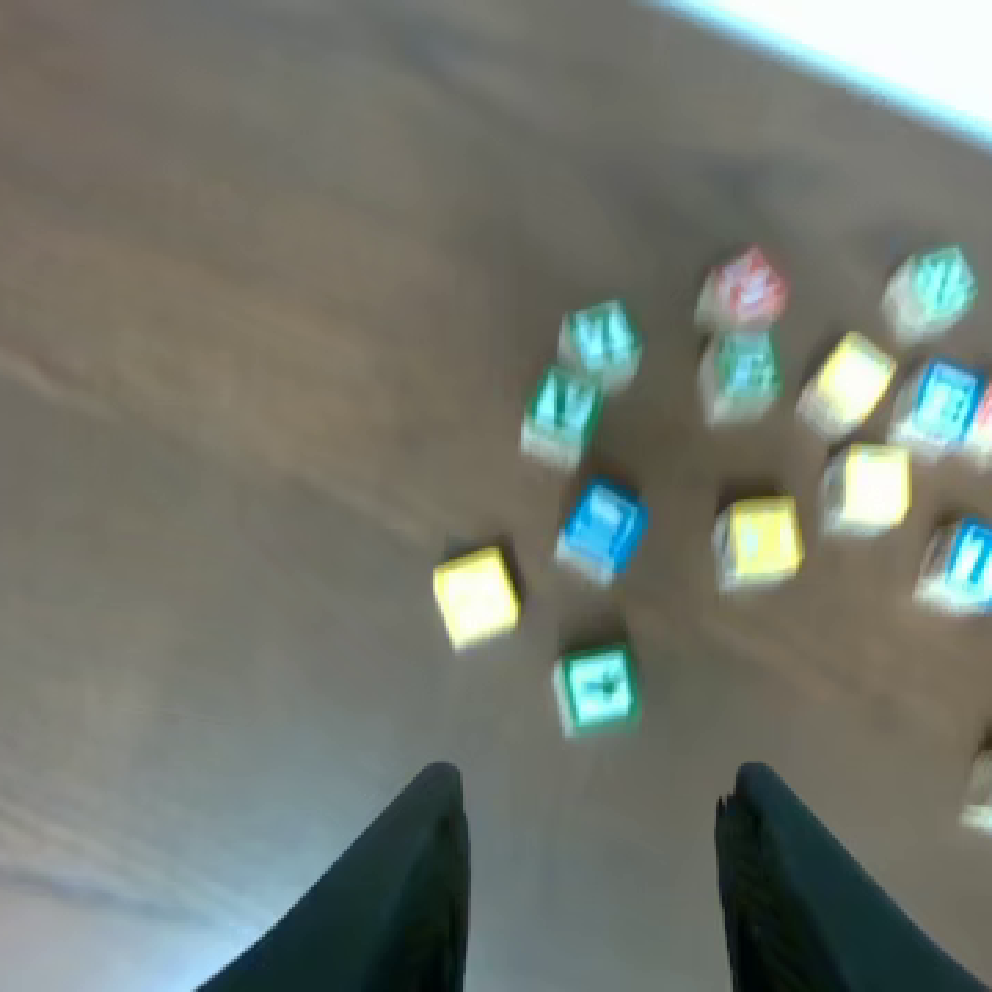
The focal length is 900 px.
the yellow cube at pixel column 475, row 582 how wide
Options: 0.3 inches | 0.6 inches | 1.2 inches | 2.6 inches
1.2 inches

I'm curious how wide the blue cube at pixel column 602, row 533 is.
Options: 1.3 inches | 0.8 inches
1.3 inches

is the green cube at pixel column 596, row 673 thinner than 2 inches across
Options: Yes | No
Yes

